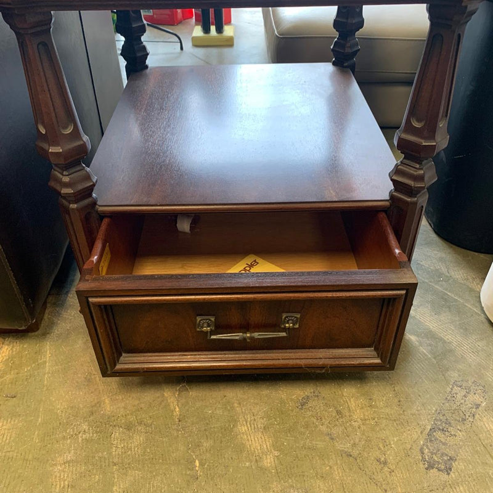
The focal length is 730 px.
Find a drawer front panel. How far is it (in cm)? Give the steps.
Position in the image: (246, 317)
Edges: (90, 334), (403, 324)
Size in the image = sqrt((403 - 90)**2 + (334 - 324)**2) = 313 px
Physical size ~ 43.7 cm
Depth = focal length * physical size / size in the image = 730 * 43.7 / 313 = 101.9 cm
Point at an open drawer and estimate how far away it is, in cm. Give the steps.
Position in the image: (249, 307)
Edges: (79, 297), (415, 289)
Size in the image = sqrt((415 - 79)**2 + (297 - 289)**2) = 336 px
Physical size ~ 47.4 cm
Depth = focal length * physical size / size in the image = 730 * 47.4 / 336 = 103.0 cm
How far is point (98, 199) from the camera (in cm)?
105.1
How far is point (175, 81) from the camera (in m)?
1.33
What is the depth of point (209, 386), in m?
1.11
